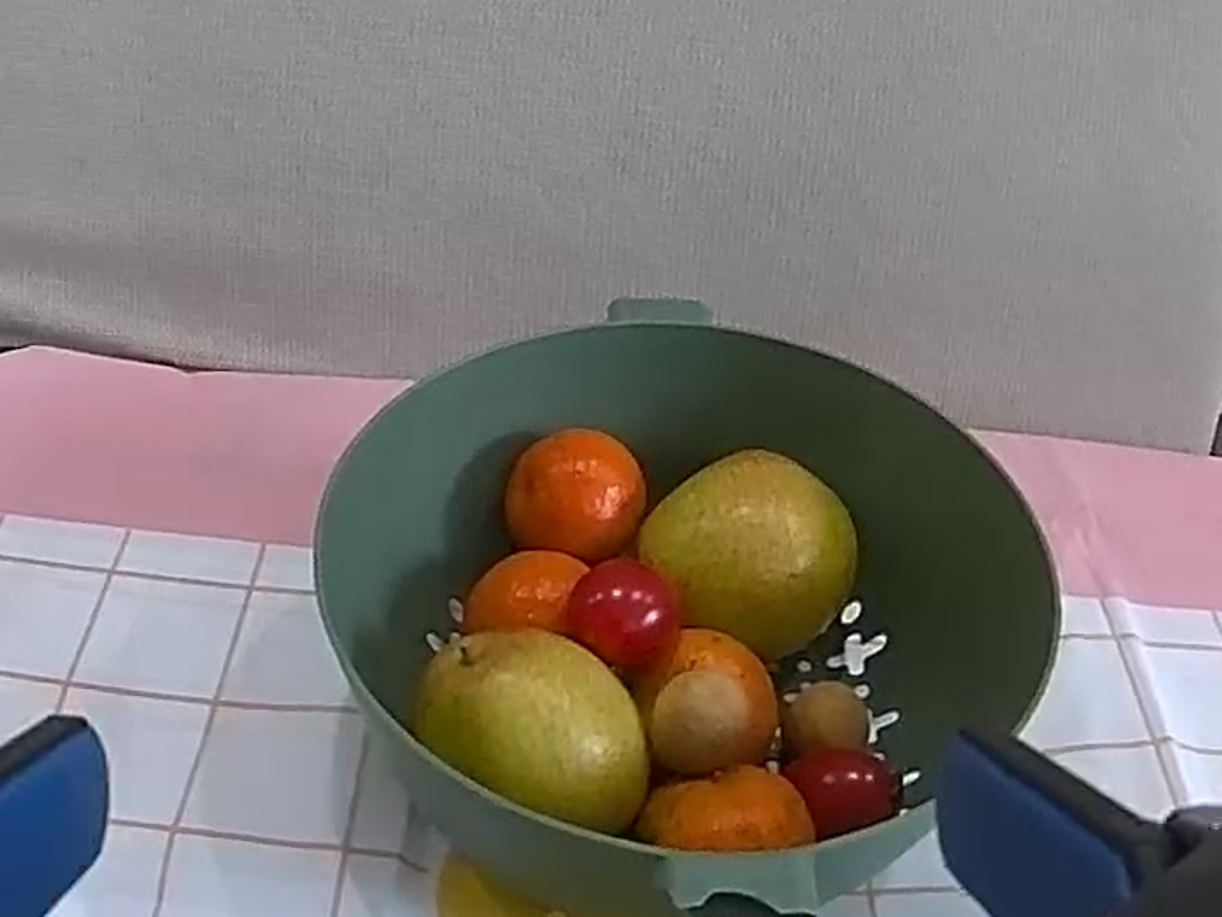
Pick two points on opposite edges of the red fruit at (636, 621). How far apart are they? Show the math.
Actual size ≈ 3.0 cm
Endpoints: (580, 579), (670, 646)
Apparent size = sqrt((670 - 580)^2 + (646 - 579)^2) = 112 px
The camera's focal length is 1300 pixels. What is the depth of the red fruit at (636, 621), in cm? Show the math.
Depth = focal length * actual size / apparent size = 1300 * 3.0 / 112 = 34.8 cm
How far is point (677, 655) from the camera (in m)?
0.347
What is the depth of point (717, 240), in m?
0.502
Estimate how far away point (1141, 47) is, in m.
0.475
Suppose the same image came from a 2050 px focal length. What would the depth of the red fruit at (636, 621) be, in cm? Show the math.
Depth = focal length * actual size / apparent size = 2050 * 3.0 / 112 = 54.9 cm
